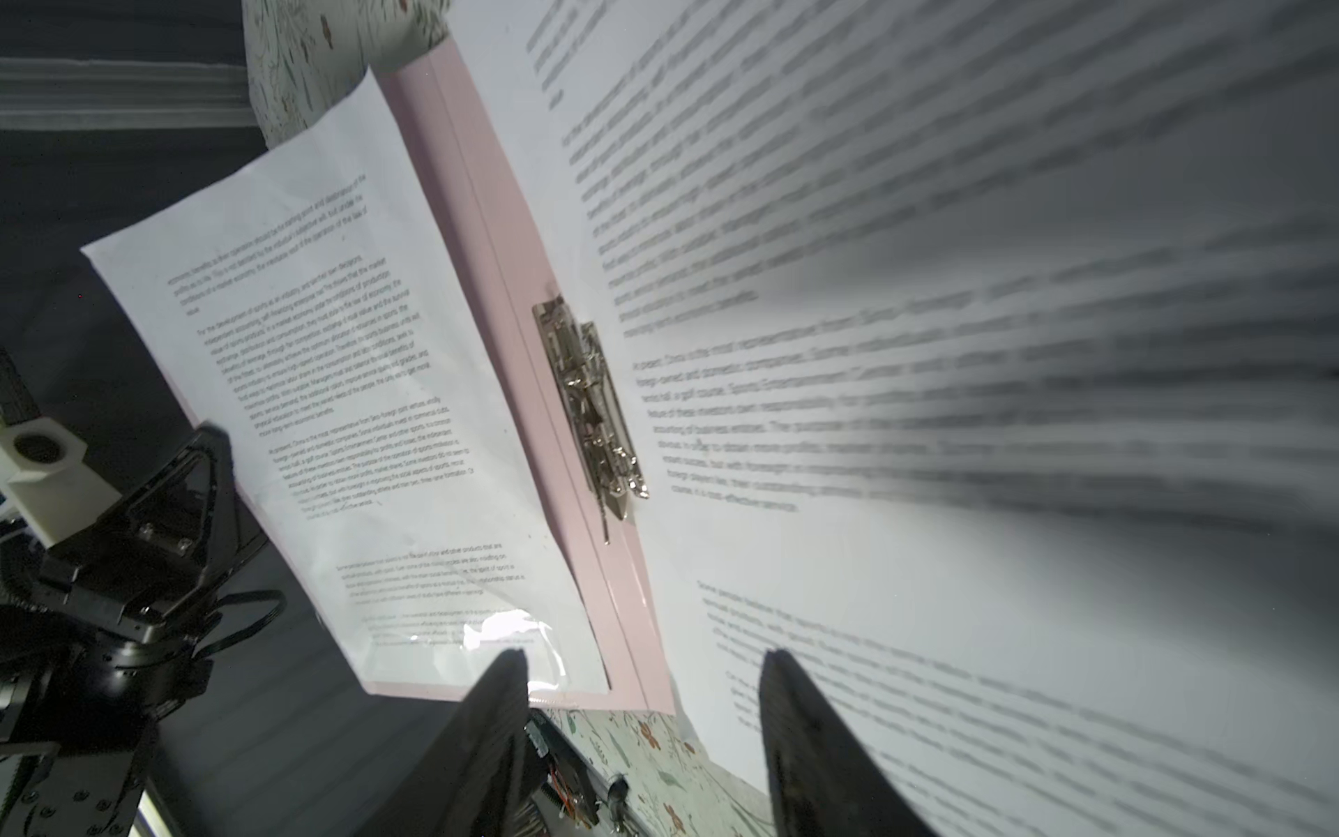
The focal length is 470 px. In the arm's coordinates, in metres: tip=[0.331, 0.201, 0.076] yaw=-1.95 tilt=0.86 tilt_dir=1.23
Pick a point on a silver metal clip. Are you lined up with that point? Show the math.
Silver metal clip: at (616, 480)
Spot straight below the gripper: (806, 530)
Error right in the image ≈ -0.080 m
Error up in the image ≈ -0.026 m (measured parallel to the ground, though from here the point appears above the landing spot)
Image right, in the arm's axes = (cos(yaw), sin(yaw)) = (cos(-1.95), sin(-1.95)) = (-0.370, -0.929)
Image up, in the arm's axes = (-sin(yaw), cos(yaw)) = (0.929, -0.370)
Move = error right × image right + error up × image up = -0.080 × (-0.370, -0.929) + (-0.026) × (0.929, -0.370) = (0.005, 0.084) m
New position = tip + move = (0.331, 0.201) + (0.005, 0.084) = (0.336, 0.285) m
Length of the move = √(0.005² + 0.084²) = 0.084 m
Lined up (within 0.02 m)? 0.084 ≥ 0.02, so no
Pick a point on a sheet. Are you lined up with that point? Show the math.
Sheet: at (286, 289)
Spot straight below the gripper: (806, 530)
Error right in the image ≈ -0.241 m
Error up in the image ≈ 0.028 m
Image right, in the arm's axes = (cos(yaw), sin(yaw)) = (cos(-1.95), sin(-1.95)) = (-0.370, -0.929)
Image up, in the arm's axes = (-sin(yaw), cos(yaw)) = (0.929, -0.370)
Move = error right × image right + error up × image up = -0.241 × (-0.370, -0.929) + 0.028 × (0.929, -0.370) = (0.115, 0.214) m
New position = tip + move = (0.331, 0.201) + (0.115, 0.214) = (0.446, 0.415) m
Length of the move = √(0.115² + 0.214²) = 0.243 m
Lined up (within 0.02 m)? 0.243 ≥ 0.02, so no
